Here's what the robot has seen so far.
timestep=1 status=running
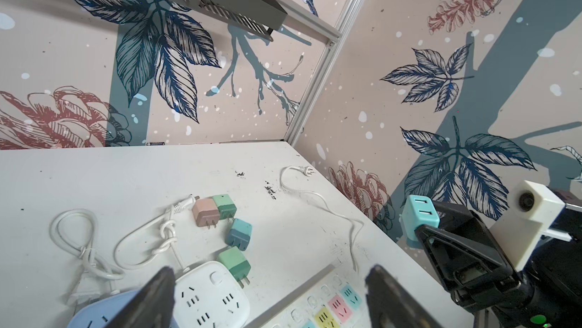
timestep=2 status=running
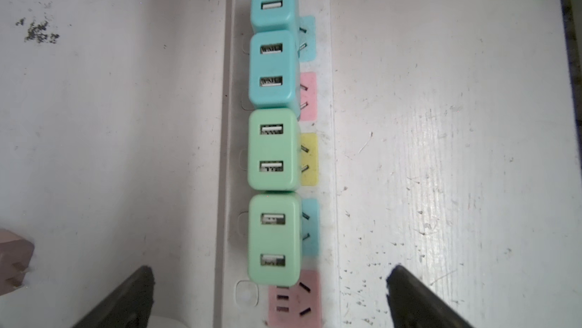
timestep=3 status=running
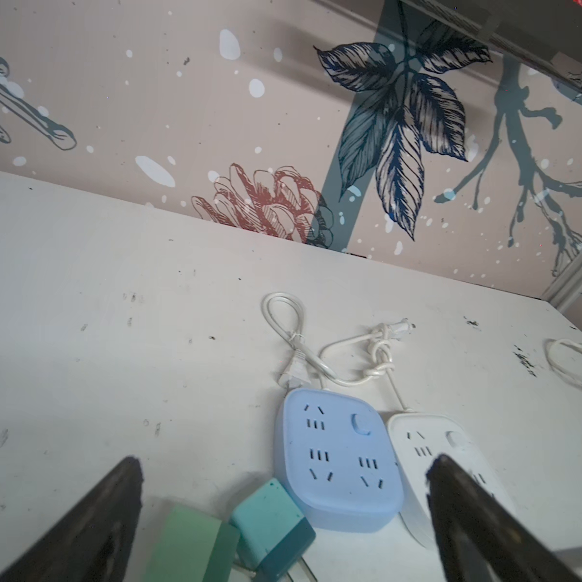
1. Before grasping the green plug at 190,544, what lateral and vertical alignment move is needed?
left: 5.3 centimetres, down: 12.3 centimetres
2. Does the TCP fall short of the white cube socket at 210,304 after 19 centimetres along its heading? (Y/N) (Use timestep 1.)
N
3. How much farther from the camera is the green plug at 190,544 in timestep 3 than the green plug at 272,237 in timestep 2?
6.8 centimetres
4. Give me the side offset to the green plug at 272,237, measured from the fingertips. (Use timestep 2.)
right: 0.3 centimetres
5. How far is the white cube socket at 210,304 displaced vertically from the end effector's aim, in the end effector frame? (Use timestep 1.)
down: 24.2 centimetres
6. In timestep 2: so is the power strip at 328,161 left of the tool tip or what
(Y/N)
N
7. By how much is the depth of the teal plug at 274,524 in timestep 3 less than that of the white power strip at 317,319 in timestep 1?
15.7 centimetres
